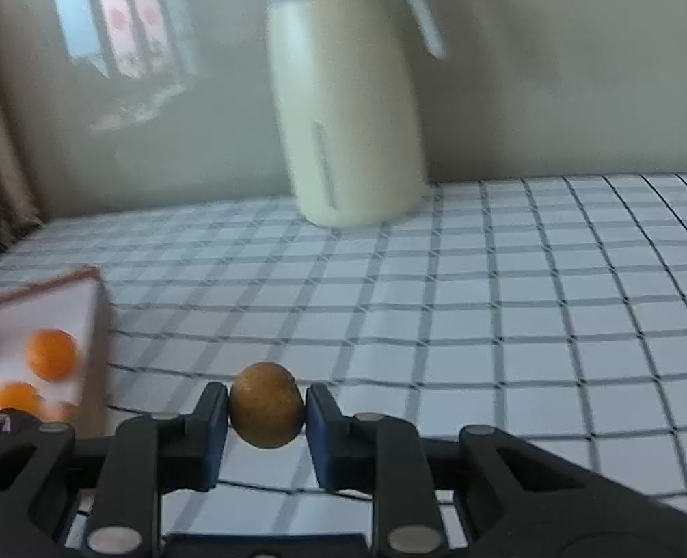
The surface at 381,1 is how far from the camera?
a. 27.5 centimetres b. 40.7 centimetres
b. 40.7 centimetres
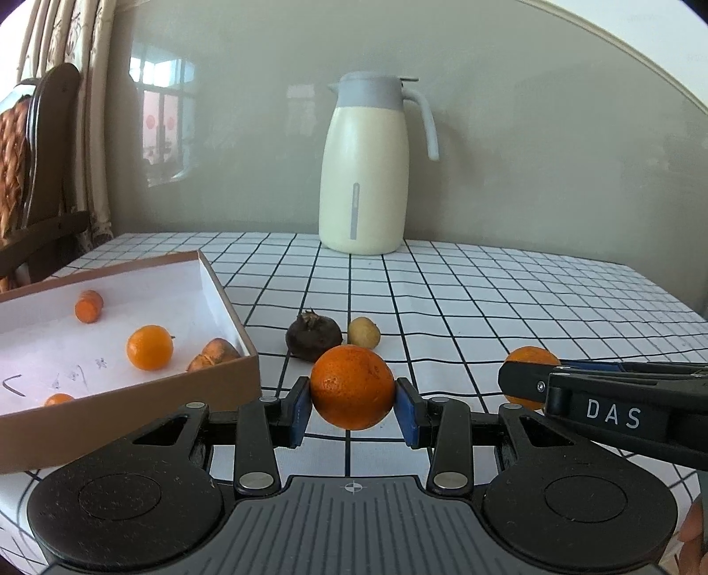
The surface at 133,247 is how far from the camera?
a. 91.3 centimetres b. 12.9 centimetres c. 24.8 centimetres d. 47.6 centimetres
d. 47.6 centimetres
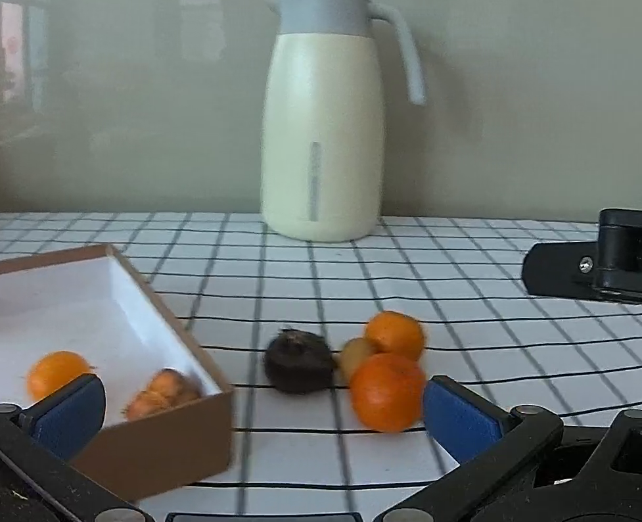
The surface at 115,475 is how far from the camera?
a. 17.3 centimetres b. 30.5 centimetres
a. 17.3 centimetres
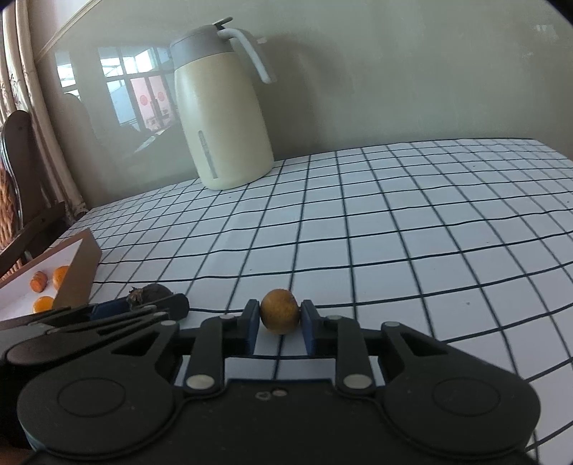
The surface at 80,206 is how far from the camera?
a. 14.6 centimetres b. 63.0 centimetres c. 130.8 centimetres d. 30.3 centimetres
b. 63.0 centimetres
